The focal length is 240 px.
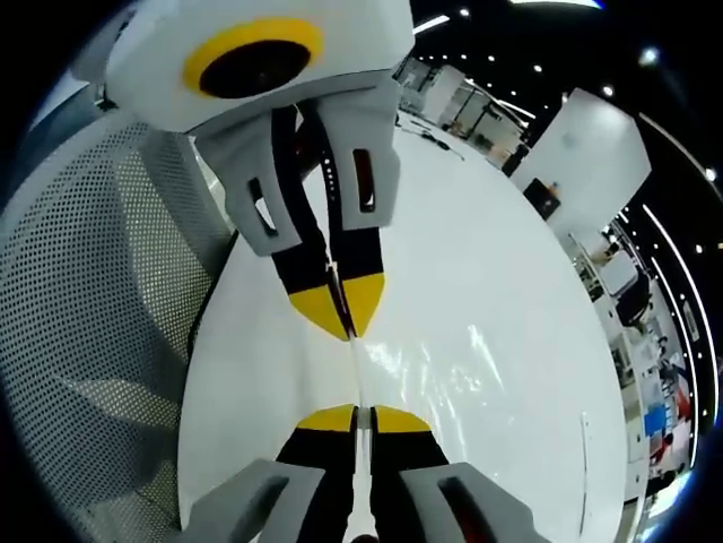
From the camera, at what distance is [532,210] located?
0.997 m

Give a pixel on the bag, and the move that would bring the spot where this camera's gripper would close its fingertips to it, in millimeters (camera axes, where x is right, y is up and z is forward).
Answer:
(358, 369), offset (-15, -12, 59)

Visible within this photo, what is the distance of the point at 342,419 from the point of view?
0.288ft

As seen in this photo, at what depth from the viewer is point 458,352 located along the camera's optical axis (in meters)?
0.237

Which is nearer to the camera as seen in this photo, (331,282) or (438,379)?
(331,282)

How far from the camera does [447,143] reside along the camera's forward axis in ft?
3.347

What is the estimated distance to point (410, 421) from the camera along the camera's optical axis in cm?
8.7

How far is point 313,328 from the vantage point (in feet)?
0.633

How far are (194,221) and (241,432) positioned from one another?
18.2 centimetres

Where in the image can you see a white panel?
(588, 147)

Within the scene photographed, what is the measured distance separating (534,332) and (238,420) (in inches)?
16.89

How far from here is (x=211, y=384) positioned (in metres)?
0.134

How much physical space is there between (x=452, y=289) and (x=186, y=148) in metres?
0.330

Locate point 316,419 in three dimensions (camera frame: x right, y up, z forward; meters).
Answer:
(-0.019, -0.054, 0.085)

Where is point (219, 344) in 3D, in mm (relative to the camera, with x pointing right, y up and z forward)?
(-108, -44, 153)

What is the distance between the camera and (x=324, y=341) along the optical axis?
19.1 cm

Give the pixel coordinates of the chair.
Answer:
(102, 283)

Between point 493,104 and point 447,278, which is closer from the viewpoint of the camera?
point 447,278

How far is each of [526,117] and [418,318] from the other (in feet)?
17.971

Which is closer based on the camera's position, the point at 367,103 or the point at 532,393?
the point at 367,103

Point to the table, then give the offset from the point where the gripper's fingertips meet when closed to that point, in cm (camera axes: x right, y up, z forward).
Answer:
(508, 283), offset (25.5, 6.2, 24.8)
